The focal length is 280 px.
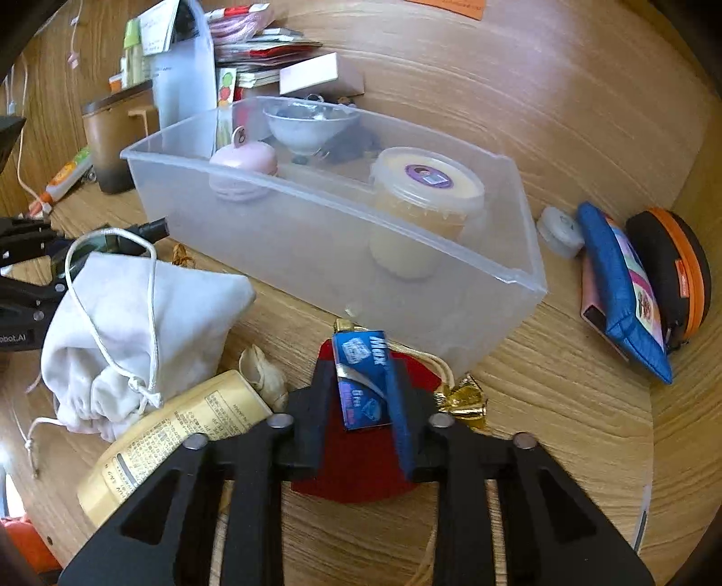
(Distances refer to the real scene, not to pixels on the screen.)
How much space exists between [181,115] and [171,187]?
226mm

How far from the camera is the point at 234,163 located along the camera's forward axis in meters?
0.183

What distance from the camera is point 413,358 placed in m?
0.134

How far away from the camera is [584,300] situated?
0.654ft

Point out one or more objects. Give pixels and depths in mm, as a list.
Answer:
- yellow tube (175, 433): 80 mm
- small blue foil packet (363, 379): 110 mm

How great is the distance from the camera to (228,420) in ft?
0.292

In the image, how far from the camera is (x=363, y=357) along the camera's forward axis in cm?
11.7

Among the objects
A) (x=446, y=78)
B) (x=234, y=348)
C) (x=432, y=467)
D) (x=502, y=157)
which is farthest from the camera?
(x=446, y=78)

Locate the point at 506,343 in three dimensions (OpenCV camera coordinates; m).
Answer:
(0.100, 0.028, 0.165)

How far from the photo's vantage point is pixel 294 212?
0.109 m

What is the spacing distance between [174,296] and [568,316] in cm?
27.5

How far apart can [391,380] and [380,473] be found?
40 millimetres

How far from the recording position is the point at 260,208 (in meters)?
0.116

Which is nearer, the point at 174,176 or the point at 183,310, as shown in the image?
the point at 183,310

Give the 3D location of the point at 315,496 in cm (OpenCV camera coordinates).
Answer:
(-1.8, 8.4, 9.7)

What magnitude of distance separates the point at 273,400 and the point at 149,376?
0.180ft

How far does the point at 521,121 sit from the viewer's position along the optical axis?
8.71 inches

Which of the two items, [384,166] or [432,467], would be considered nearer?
[432,467]
